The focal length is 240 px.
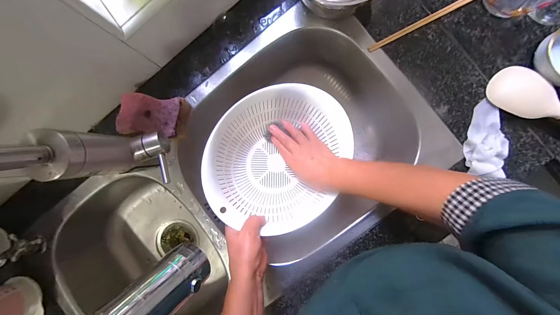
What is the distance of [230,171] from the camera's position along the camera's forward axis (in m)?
0.468

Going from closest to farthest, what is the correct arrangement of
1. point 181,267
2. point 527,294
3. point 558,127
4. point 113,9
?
point 527,294 → point 181,267 → point 113,9 → point 558,127

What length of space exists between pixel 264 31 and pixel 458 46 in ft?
1.125

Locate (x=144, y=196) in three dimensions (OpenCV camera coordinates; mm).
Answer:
(-345, 100, 610)

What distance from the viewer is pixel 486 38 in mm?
416

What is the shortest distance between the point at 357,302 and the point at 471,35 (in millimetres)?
473

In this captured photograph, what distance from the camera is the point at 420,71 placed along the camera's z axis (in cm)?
42.2

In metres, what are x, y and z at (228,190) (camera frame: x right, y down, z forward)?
(-0.094, 0.061, 0.438)

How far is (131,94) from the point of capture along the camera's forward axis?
413mm

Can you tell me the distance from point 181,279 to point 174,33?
411 millimetres

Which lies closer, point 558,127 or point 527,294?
point 527,294

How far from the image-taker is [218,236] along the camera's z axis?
0.446 metres

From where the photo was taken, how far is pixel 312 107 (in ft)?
1.561

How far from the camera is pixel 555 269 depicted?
173 millimetres

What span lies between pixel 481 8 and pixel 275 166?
0.463 meters

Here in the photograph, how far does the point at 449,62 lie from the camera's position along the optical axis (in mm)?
420

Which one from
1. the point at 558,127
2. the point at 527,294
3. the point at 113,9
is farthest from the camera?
the point at 558,127

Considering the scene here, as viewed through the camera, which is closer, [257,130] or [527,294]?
[527,294]

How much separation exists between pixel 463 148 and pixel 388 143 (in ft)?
0.412

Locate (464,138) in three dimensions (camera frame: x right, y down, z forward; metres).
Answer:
(0.318, -0.033, 0.414)

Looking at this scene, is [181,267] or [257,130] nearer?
[181,267]

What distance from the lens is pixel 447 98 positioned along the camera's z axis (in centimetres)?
41.8

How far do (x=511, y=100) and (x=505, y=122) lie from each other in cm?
3.7
